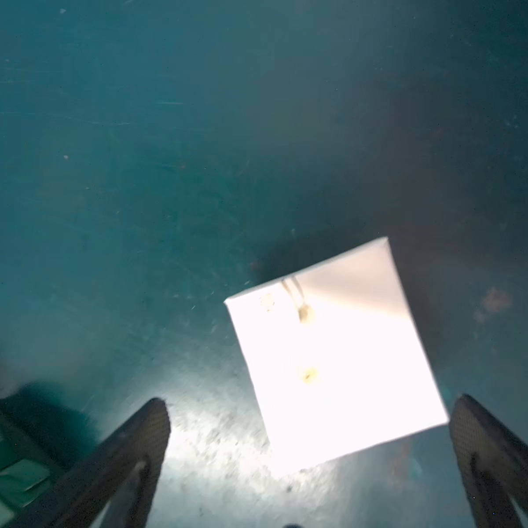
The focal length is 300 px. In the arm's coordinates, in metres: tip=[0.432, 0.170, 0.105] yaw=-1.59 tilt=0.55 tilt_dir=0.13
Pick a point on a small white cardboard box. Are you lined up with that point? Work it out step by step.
Small white cardboard box: at (345, 387)
Where the gripper would land: (321, 374)
Gap right in the image ≈ 0.012 m
Gap up in the image ≈ -0.006 m
Image right, in the arm's axes = (cos(yaw), sin(yaw)) = (cos(-1.59), sin(-1.59)) = (-0.019, -1.000)
Image up, in the arm's axes = (-sin(yaw), cos(yaw)) = (1.000, -0.019)
Move = gap right · image right + gap up · image up = 0.012 · (-0.019, -1.000) + (-0.006) · (1.000, -0.019) = (-0.006, -0.012) m
Goal = tip + move = (0.432, 0.170) + (-0.006, -0.012) = (0.426, 0.158) m
Distance to move = √((-0.006)² + (-0.012)²) = 0.013 m
Lined up (within 0.02 m)? 0.013 < 0.02, so yes
